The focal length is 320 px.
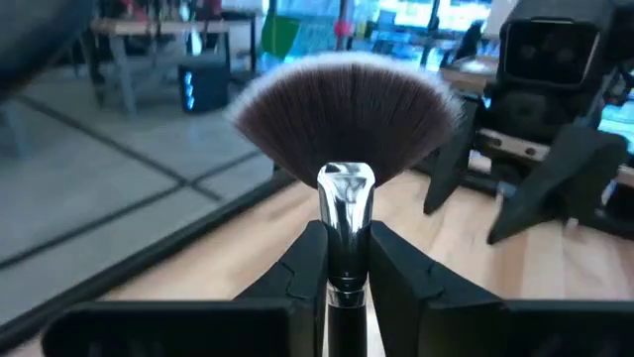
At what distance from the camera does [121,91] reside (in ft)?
10.275

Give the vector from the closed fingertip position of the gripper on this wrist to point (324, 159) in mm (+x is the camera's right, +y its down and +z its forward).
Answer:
(-8, -27, 11)

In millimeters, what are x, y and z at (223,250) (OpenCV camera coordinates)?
(-119, 86, 399)

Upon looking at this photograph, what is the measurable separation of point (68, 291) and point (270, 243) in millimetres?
213

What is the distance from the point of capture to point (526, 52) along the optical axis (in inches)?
7.24

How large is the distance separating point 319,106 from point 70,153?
283.4 cm

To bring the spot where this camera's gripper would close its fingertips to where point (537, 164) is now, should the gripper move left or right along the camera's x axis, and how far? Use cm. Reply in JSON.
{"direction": "right", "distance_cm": 12.5}

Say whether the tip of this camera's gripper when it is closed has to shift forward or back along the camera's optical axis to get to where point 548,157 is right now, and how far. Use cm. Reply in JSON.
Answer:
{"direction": "forward", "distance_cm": 6.7}

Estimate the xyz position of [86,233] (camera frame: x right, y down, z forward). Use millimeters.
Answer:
(-1158, 259, 1582)

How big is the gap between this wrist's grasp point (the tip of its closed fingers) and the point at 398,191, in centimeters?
47.0

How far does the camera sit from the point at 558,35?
6.67 inches

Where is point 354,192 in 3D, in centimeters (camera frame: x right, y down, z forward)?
(1.1, 0.4, 10.0)

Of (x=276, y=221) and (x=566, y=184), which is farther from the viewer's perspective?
(x=276, y=221)

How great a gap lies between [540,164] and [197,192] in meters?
2.012

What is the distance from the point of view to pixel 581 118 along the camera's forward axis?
0.199 metres

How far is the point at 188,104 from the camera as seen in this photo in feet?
10.272

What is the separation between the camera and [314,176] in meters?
0.122

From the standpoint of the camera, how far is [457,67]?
1793 millimetres

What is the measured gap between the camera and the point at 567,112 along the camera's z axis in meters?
0.198

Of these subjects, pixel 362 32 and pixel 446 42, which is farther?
pixel 362 32

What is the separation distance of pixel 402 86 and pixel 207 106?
339.6cm

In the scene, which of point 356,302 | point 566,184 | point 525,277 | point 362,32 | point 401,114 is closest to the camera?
point 356,302

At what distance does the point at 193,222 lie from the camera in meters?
0.418

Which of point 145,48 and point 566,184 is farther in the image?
point 145,48

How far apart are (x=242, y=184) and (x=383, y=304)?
2101 millimetres

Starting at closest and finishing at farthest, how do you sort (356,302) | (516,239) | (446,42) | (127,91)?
(356,302), (516,239), (127,91), (446,42)

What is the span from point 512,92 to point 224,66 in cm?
339.5
